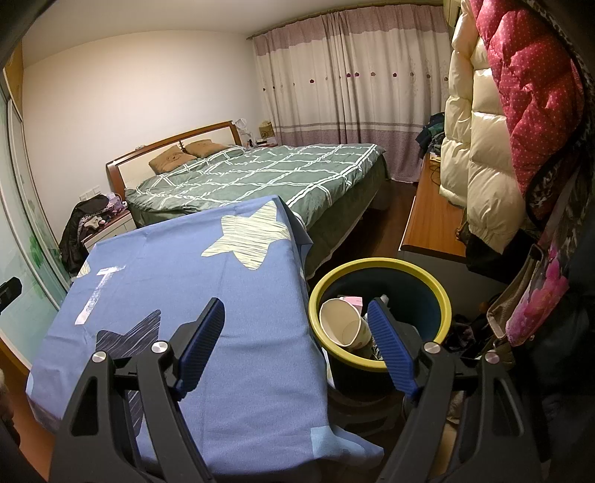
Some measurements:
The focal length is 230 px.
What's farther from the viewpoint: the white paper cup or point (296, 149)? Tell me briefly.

Point (296, 149) is more distant.

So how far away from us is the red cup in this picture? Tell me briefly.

This image doesn't seem to have a red cup in it.

